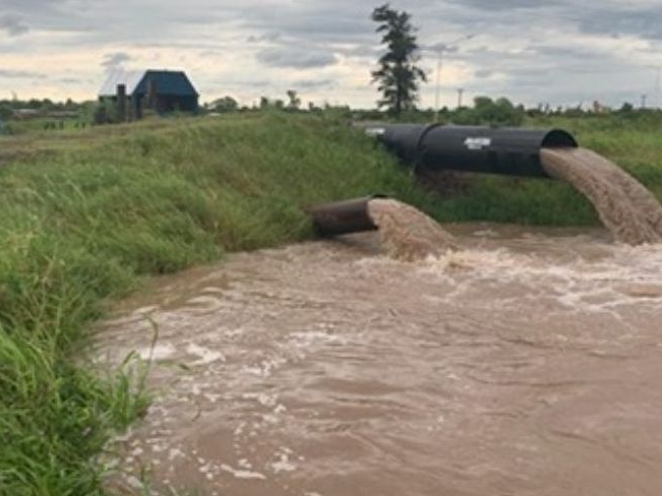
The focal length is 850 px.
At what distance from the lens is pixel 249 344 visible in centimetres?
685

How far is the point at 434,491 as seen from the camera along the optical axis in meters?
4.31

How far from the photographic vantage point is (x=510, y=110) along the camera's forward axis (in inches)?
881

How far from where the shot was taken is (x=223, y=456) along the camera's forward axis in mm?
4699

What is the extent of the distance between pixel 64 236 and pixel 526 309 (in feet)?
16.3

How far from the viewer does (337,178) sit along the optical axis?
1438cm

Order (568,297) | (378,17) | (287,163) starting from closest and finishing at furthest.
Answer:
(568,297) → (287,163) → (378,17)

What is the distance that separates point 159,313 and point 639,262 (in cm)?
598

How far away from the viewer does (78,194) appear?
1042 cm

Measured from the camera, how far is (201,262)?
10404 mm

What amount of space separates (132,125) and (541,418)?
12480 mm

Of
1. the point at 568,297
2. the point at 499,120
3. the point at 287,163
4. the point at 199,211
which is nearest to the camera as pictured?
the point at 568,297

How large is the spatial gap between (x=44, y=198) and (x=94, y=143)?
3.40 metres

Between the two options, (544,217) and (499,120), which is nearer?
(544,217)

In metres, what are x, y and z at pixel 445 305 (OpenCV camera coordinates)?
(1.11, 0.56, 8.30)

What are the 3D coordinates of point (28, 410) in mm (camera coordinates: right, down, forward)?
(-1552, 834, 4346)

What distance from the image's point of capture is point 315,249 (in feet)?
39.4

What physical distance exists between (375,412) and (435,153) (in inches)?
385

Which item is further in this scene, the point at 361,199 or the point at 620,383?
the point at 361,199

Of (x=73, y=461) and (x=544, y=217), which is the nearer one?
(x=73, y=461)

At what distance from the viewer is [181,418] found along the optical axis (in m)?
5.20

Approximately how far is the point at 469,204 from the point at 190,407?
10.3 m

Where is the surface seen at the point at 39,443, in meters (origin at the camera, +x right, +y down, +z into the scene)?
(-1.40, 0.94, 4.06)
